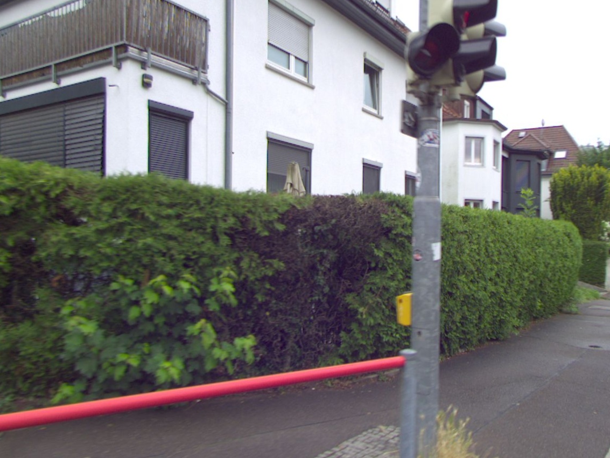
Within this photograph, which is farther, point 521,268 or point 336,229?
point 521,268

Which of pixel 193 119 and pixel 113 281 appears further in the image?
pixel 193 119

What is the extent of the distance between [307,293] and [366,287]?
26.8 inches

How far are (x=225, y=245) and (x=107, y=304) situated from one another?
1.15 meters

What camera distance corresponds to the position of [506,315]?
323 inches

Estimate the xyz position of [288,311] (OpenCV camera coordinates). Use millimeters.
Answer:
(-157, 779, 5231)

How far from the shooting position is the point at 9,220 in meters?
4.50

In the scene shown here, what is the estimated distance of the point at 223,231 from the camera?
467cm

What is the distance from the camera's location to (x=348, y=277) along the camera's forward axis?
18.8 ft

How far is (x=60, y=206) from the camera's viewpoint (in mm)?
4705

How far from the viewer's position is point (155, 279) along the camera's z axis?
4.28 m

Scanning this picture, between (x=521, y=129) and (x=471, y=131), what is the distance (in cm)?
2680

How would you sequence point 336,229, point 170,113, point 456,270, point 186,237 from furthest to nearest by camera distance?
point 170,113, point 456,270, point 336,229, point 186,237

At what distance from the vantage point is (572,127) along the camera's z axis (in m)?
46.9

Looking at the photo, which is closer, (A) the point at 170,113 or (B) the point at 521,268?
(B) the point at 521,268

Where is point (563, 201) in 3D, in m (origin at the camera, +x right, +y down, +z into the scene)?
(10.27, -1.04, 20.83)

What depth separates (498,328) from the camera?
832 centimetres

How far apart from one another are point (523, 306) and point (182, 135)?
653 centimetres

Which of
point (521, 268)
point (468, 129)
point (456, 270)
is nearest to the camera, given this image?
point (456, 270)

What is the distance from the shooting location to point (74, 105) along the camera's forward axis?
921 cm

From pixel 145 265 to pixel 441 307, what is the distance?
3.69m

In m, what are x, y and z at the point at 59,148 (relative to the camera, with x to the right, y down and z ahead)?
(-4.25, -1.33, 9.46)

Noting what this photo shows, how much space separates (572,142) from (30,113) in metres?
45.5
